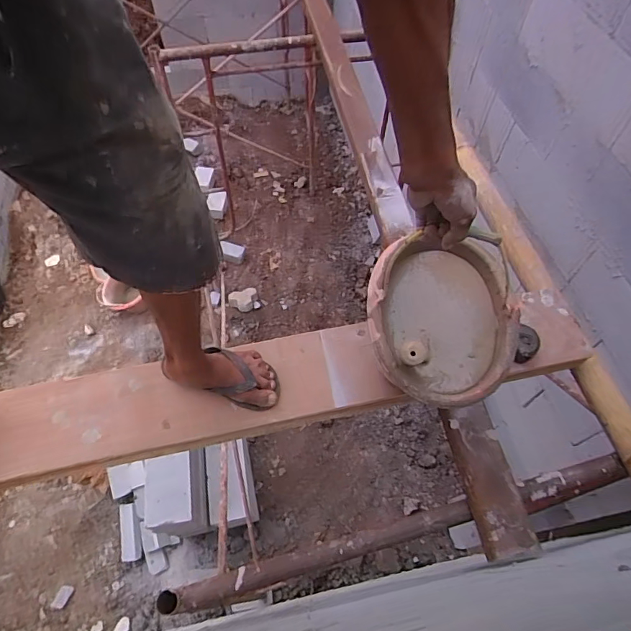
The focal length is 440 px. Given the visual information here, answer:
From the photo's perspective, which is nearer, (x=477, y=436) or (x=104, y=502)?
(x=477, y=436)

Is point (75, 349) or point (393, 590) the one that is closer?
point (393, 590)

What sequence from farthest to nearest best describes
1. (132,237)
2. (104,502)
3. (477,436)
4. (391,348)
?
(104,502), (477,436), (391,348), (132,237)

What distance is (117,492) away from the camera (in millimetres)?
2254

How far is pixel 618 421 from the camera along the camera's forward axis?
906 mm

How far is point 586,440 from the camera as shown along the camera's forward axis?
141.4 cm

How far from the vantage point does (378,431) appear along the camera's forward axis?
249.0cm

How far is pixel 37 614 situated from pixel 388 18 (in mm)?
2737

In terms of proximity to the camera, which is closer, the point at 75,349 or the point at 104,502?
the point at 104,502

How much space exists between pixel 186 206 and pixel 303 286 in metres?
2.313

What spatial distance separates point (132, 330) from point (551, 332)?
2.178 metres

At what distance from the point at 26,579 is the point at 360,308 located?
2.193 metres

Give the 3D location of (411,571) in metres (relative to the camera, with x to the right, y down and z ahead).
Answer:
(0.453, 1.203, 2.077)

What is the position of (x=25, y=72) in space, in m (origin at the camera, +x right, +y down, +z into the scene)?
(-0.242, -0.203, 0.371)

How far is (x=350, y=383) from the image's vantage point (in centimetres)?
89.3

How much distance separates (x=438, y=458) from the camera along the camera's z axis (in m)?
2.383

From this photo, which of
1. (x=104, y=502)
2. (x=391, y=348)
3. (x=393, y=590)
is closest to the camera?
(x=391, y=348)

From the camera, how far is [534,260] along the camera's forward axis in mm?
1039

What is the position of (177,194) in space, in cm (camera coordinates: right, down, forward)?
(-15.7, -13.8, 50.5)

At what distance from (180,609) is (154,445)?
28.4cm

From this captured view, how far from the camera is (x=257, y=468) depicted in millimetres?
2400

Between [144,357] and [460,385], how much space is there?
82.25 inches

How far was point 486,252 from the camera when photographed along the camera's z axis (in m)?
0.785
